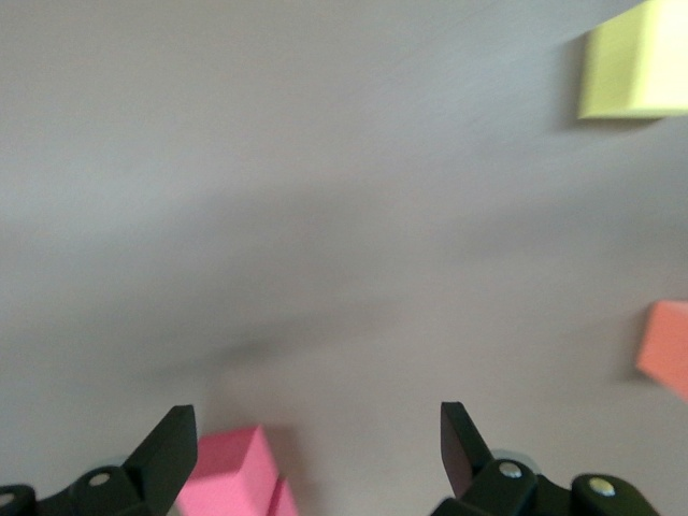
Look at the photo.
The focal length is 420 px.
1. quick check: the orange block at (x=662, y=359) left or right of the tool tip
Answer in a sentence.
Pretty sure it's right.
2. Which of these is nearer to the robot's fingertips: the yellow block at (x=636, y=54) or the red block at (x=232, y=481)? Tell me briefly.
Nearer: the red block
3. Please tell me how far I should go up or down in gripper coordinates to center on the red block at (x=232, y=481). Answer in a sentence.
It's 13.5 cm down.
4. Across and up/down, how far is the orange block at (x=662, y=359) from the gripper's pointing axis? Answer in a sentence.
Move 26.5 cm right and 3.9 cm down.
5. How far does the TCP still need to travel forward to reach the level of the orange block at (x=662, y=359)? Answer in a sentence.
I'd say 16.0 cm.
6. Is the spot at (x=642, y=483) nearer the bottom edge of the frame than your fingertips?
Yes.
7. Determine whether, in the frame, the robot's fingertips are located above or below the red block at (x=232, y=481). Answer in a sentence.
In the frame, the robot's fingertips are above the red block at (x=232, y=481).
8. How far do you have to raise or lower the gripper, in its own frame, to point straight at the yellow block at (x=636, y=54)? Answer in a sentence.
The gripper should go 17.6 cm up.
